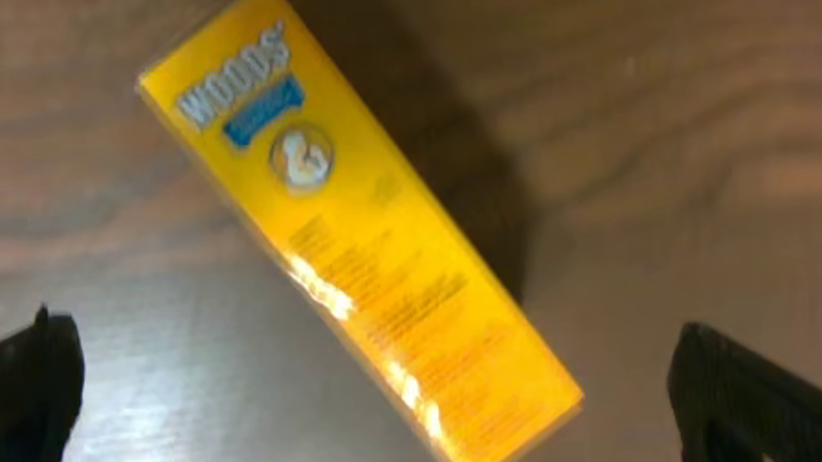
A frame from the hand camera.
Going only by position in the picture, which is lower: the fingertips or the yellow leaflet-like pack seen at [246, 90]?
the fingertips
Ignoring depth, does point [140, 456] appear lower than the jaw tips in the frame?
yes
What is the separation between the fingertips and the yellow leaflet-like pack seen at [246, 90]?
7.8 cm
